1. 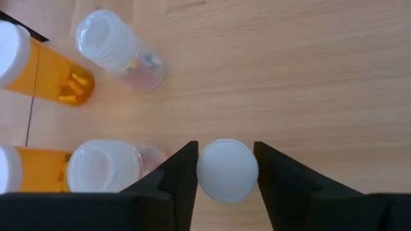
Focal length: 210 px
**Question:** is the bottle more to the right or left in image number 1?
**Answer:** Left

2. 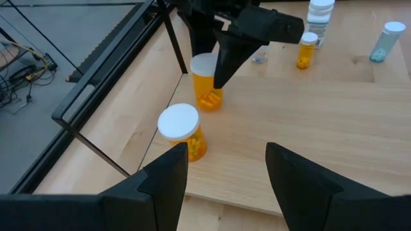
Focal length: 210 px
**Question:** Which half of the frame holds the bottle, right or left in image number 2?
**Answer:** Right

